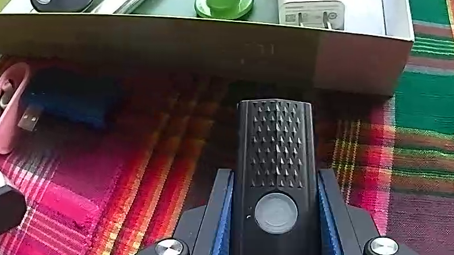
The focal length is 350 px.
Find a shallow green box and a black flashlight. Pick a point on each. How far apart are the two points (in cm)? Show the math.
Shallow green box: at (193, 45), depth ≈ 14.7 cm
Black flashlight: at (275, 189), depth ≈ 10.5 cm
Offset in the image plane ≈ 6.0 cm
Depth offset = 14.7 - 10.5 = 4.2 cm
Distance = √(offset in the image plane² + depth offset²) = √(6.0² + 4.2²) = 7.3 cm
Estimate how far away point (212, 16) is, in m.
0.184
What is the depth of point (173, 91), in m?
0.159
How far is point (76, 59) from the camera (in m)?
0.168
